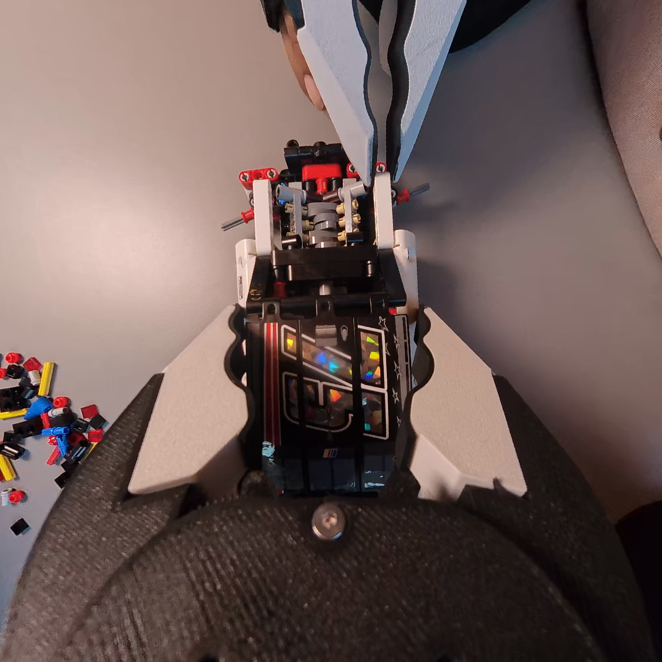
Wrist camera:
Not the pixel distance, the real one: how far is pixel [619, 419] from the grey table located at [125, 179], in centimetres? 37.3 centimetres
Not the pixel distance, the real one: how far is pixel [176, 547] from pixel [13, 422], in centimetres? 24.9 centimetres
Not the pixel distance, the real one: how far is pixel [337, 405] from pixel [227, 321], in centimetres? 5.9 centimetres
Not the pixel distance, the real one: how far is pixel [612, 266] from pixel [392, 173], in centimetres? 16.6 centimetres
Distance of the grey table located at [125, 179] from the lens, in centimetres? 19.4 centimetres
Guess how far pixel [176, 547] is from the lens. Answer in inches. 1.8 inches
